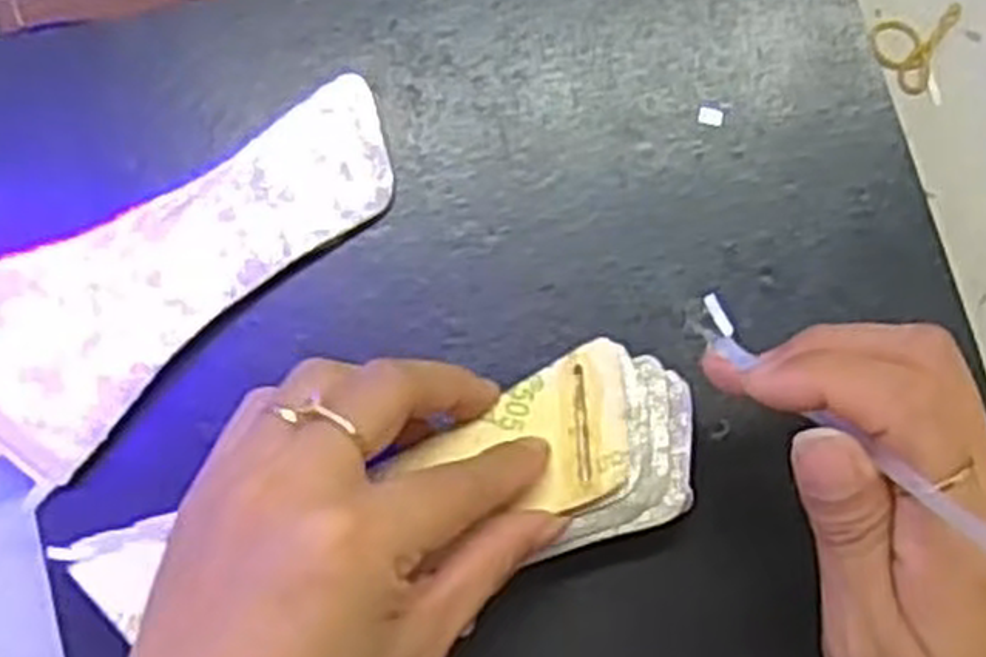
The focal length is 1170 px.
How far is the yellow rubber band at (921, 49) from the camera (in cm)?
41.6
